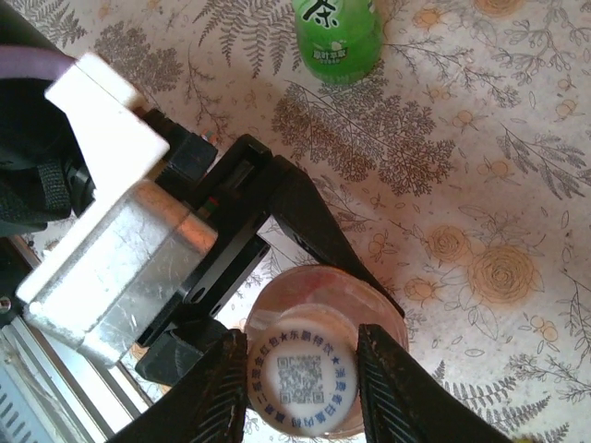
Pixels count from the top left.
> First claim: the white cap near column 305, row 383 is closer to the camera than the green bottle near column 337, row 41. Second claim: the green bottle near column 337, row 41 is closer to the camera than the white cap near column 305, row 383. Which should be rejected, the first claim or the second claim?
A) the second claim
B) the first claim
A
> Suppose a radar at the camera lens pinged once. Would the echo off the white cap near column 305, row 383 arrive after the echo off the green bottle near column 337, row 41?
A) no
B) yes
A
